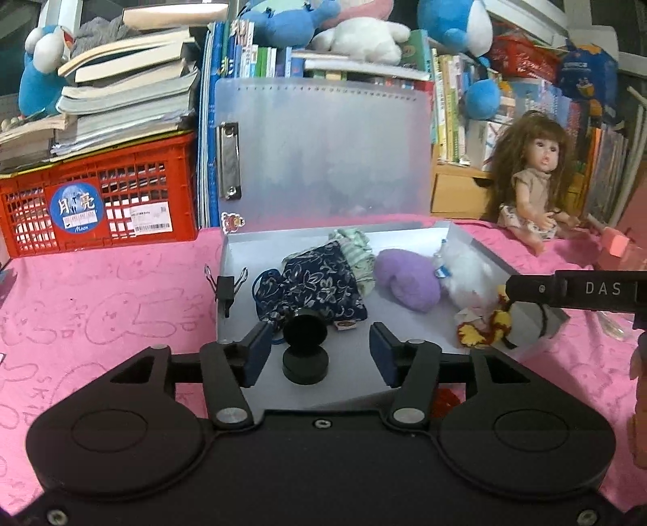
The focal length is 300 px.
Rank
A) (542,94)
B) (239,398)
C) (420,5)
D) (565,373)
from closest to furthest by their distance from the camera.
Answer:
(239,398), (565,373), (420,5), (542,94)

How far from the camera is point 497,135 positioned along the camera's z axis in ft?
1.51

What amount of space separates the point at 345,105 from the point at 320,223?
0.17m

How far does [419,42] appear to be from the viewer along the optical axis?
1.304 ft

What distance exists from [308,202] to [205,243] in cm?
15.1

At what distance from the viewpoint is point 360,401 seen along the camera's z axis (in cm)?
15.4

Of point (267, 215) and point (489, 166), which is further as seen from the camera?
point (489, 166)

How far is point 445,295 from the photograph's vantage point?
28.8 cm

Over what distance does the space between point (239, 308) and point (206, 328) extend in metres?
0.03

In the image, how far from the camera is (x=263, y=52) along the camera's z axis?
337mm

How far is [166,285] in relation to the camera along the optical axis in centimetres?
29.1

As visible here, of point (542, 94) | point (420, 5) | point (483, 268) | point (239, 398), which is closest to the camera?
point (239, 398)

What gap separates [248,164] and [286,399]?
0.29 m

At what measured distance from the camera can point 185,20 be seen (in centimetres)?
28.2

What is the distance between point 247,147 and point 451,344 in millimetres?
322

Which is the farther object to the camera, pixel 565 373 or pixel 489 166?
pixel 489 166

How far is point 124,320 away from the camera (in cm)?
23.6

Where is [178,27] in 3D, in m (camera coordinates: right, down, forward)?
(-0.194, -0.307, 0.284)

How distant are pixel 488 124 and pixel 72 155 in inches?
25.86

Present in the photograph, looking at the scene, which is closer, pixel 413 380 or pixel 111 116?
pixel 413 380

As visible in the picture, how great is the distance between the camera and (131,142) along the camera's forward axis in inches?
11.69

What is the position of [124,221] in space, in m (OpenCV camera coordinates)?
(-0.276, -0.047, 0.354)

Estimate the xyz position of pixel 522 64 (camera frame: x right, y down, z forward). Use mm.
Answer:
(445, -425, 458)
